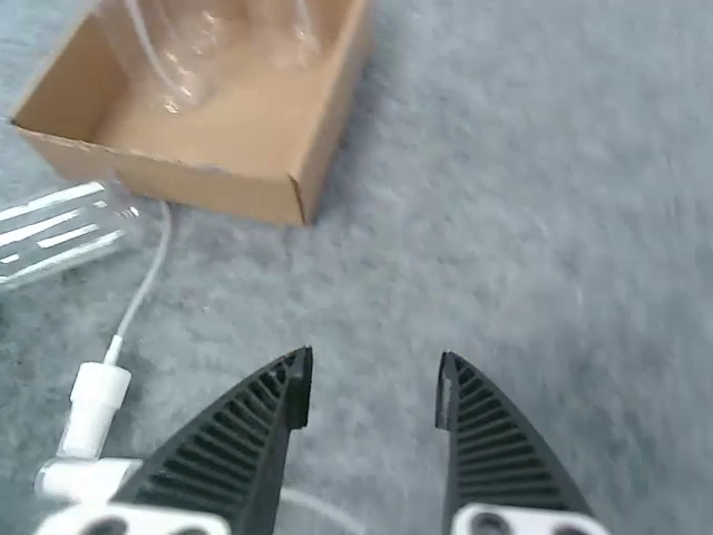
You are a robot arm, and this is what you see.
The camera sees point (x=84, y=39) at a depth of 29.8 centimeters.
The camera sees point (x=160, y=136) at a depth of 32.0 centimeters.
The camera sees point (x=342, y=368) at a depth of 26.4 centimeters.
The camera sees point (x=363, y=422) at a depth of 25.3 centimeters.
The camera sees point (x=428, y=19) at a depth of 35.2 centimeters.
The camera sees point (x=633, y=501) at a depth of 23.2 centimeters.
